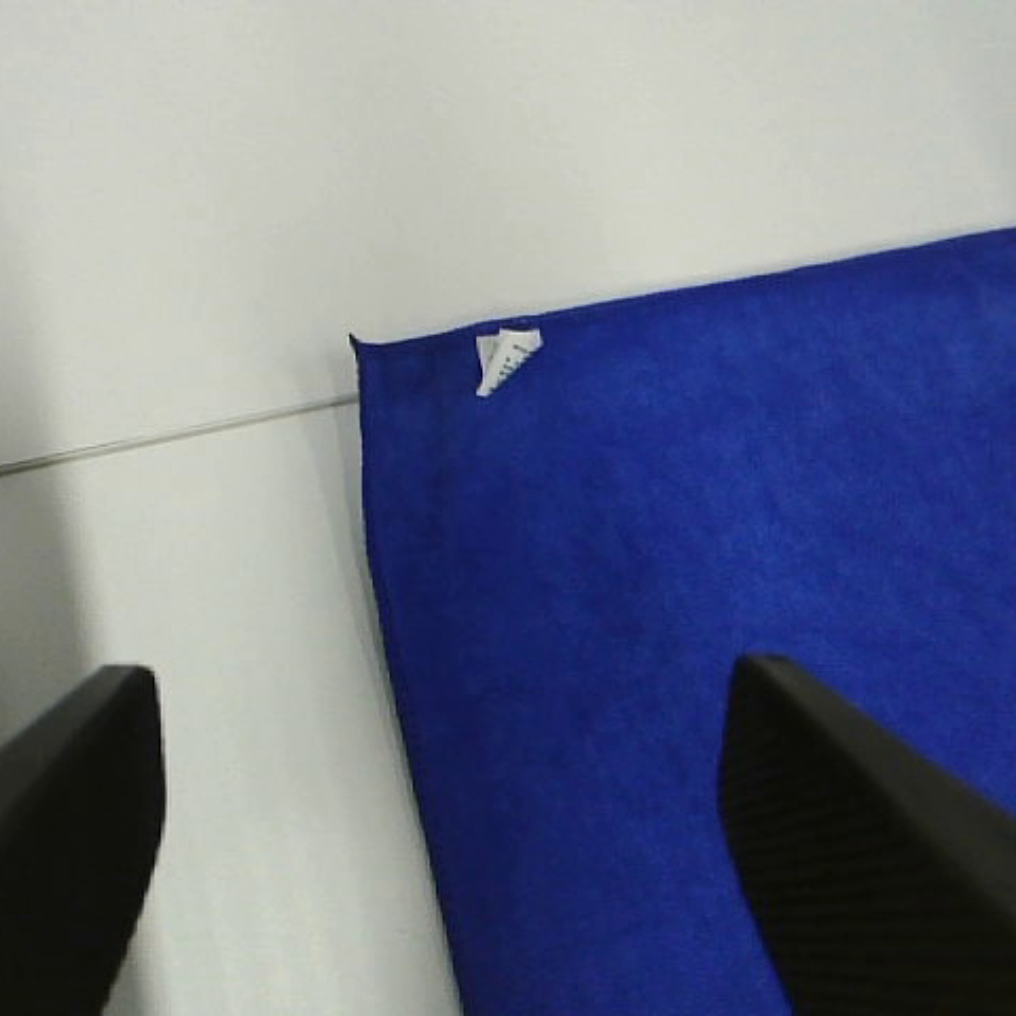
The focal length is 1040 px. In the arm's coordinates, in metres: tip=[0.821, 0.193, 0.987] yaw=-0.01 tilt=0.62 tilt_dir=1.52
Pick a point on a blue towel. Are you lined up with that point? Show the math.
Blue towel: at (845, 466)
Spot straight below the gripper: (398, 734)
Error right in the picture ≈ 0.169 m
Error up in the picture ≈ 0.101 m
Picture right, in the arm's axes = (cos(yaw), sin(yaw)) = (cos(-0.01), sin(-0.01)) = (1.000, -0.010)
Picture up, in the arm's axes = (-sin(yaw), cos(yaw)) = (0.010, 1.000)
Move = error right · picture right + error up · picture up = 0.169 · (1.000, -0.010) + 0.101 · (0.010, 1.000) = (0.170, 0.099) m
New position = tip + move = (0.821, 0.193) + (0.170, 0.099) = (0.991, 0.292) m
Distance to move = √(0.170² + 0.099²) = 0.197 m
Lined up (within 0.02 m)? 0.197 ≥ 0.02, so no
